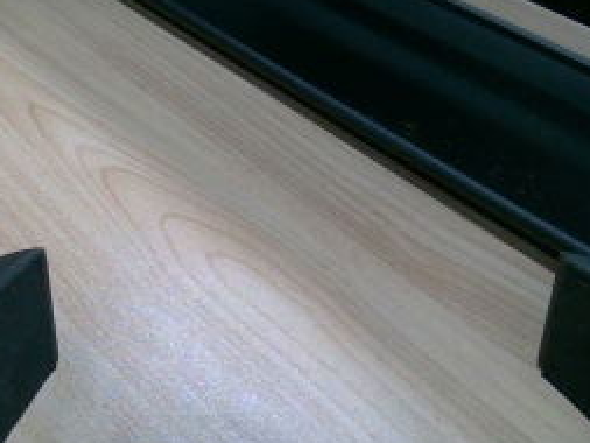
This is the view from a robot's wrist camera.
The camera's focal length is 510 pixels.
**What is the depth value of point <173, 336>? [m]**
roughly 0.178 m

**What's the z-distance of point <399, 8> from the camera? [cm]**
roughly 37.2 cm

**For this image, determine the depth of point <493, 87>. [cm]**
roughly 32.0 cm

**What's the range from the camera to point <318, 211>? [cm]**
roughly 23.4 cm

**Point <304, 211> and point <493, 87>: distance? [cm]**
roughly 16.4 cm

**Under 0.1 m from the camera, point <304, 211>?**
no

